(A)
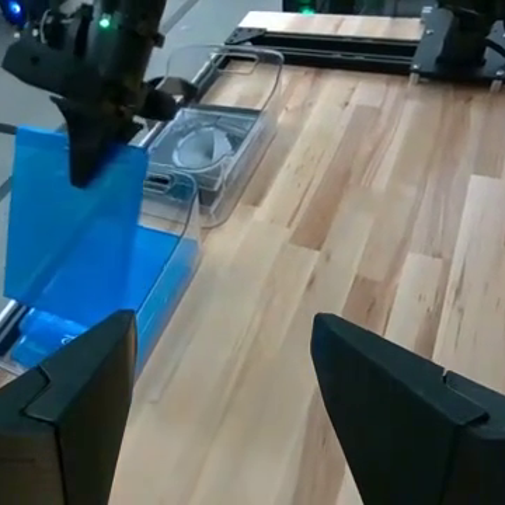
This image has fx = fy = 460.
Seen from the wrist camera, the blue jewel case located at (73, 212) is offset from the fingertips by 12 cm to the left.
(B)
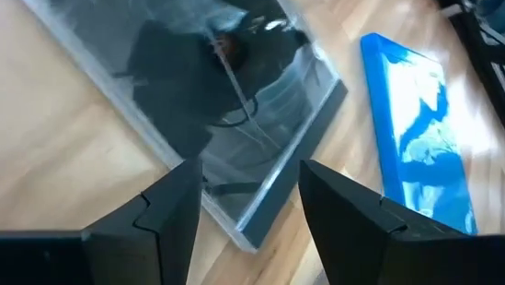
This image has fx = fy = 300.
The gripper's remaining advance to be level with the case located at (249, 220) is 2 cm.
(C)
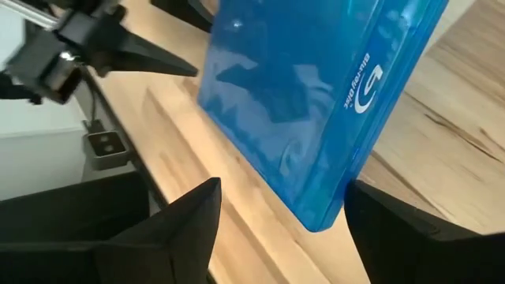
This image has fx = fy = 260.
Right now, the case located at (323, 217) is 2 cm from the gripper tips.
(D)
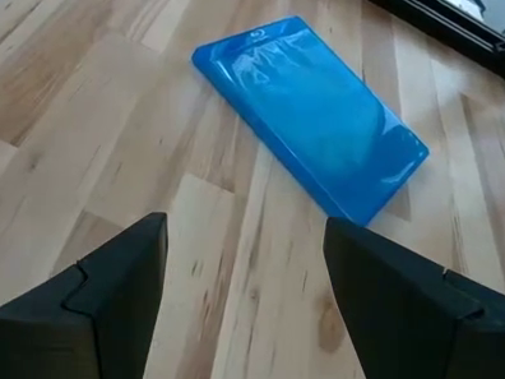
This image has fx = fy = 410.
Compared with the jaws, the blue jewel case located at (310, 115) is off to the right.
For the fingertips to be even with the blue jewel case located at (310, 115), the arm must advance 21 cm.
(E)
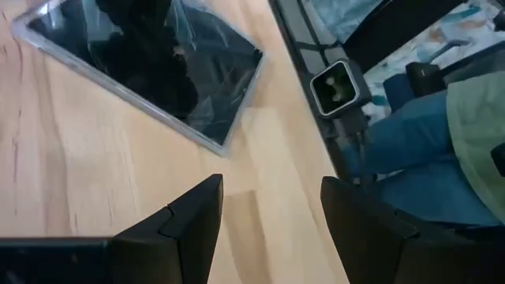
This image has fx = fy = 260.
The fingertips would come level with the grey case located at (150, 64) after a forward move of 10 cm.
